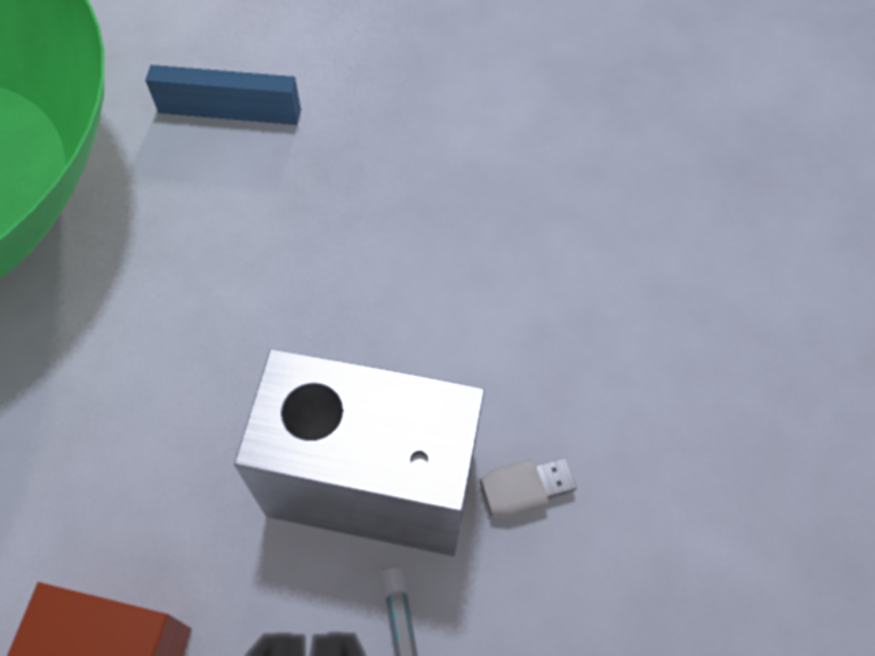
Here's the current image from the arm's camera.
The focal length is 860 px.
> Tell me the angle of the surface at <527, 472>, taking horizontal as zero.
2°
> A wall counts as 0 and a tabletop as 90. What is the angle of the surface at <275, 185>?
90°
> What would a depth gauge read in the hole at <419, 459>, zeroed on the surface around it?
0.2 inches
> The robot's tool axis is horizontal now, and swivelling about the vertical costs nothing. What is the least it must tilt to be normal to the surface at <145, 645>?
89°
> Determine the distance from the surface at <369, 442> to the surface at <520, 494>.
2.8 inches
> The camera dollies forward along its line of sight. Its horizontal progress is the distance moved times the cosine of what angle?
63°
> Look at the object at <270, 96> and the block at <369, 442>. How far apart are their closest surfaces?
5.7 inches
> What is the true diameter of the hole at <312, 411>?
0.8 inches
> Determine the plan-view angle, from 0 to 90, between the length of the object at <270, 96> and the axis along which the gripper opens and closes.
8°
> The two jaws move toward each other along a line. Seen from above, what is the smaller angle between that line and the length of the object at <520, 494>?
15°
